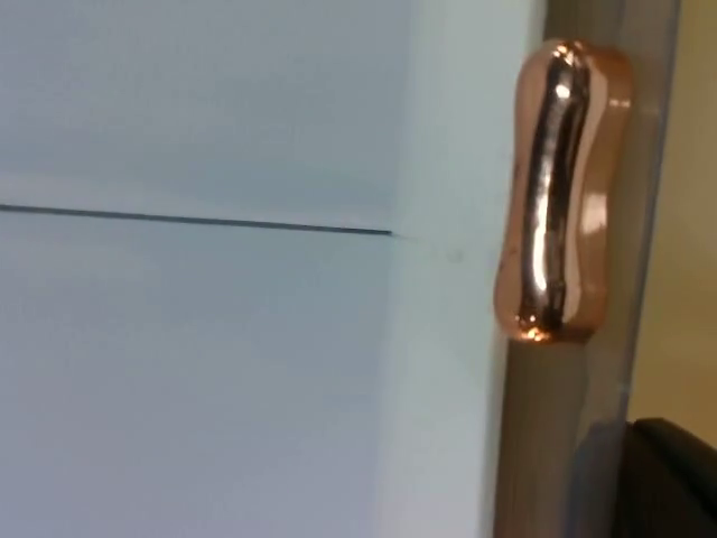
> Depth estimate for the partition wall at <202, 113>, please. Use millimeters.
373 mm.
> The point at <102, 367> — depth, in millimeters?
The camera is 383 mm from the point at <102, 367>.
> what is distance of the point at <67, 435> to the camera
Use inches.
The point at <67, 435> sits about 15.1 in away.
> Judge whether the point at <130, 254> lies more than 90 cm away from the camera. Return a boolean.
false
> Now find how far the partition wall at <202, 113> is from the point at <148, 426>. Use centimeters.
roughly 18.1 cm
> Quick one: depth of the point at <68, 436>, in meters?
0.384 m or so.
